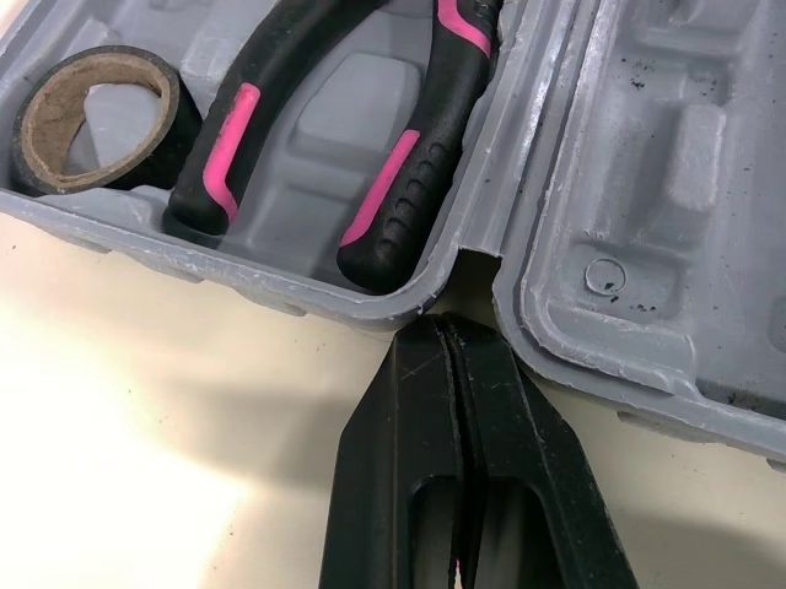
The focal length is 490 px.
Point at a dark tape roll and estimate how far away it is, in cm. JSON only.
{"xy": [50, 117], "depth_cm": 11.4}
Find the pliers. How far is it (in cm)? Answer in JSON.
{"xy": [381, 248], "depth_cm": 8.7}
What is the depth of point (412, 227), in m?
0.09
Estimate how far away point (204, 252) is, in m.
0.09
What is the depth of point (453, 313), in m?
0.10
